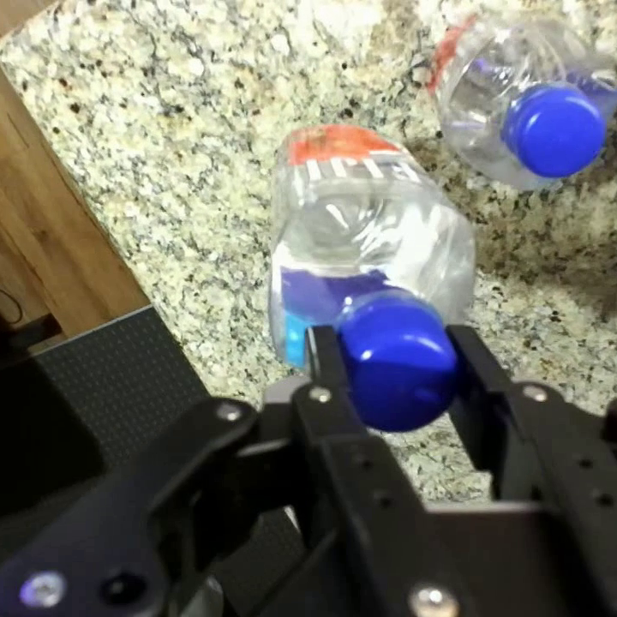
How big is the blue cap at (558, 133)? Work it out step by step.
True size ≈ 3.4 cm
Opposite edges: (522, 95), (587, 164)
Apparent size = √((587 - 522)² + (164 - 95)²) = 95 px
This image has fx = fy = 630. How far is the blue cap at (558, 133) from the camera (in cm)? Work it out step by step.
Distance = focal length × true size / apparent size = 630 × 3.4 / 95 = 22.5 cm
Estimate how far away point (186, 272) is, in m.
0.465
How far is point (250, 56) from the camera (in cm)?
38.9
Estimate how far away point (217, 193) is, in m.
0.433
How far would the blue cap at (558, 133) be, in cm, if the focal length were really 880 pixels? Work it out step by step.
Distance = focal length × true size / apparent size = 880 × 3.4 / 95 = 31.5 cm
